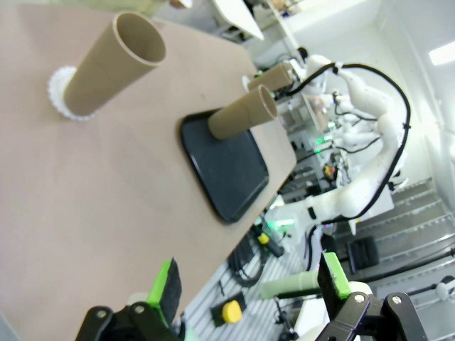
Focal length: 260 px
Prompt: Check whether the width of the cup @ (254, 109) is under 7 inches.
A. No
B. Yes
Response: B

